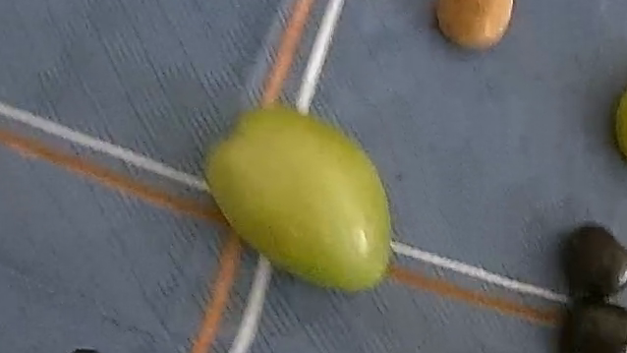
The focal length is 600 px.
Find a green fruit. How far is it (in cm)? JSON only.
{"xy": [301, 198], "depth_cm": 13.8}
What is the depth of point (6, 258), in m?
0.142
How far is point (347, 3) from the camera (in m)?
0.188
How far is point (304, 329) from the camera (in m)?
0.159
